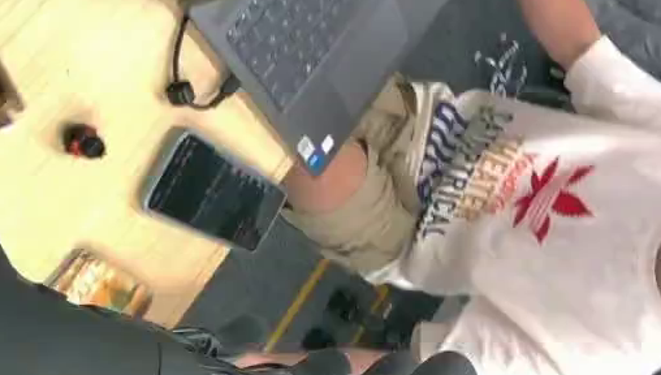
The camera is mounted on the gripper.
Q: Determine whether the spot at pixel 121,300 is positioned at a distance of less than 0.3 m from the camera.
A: no
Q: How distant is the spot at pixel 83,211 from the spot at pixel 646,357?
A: 0.644 m
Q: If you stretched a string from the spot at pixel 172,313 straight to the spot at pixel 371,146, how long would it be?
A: 0.484 m
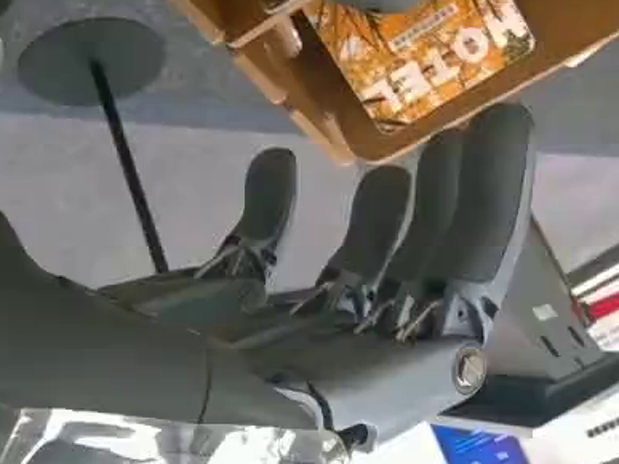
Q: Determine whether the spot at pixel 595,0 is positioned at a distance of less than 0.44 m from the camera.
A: yes
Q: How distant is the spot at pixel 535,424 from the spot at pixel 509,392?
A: 0.101 m
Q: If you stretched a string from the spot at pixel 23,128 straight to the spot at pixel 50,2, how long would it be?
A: 0.477 m
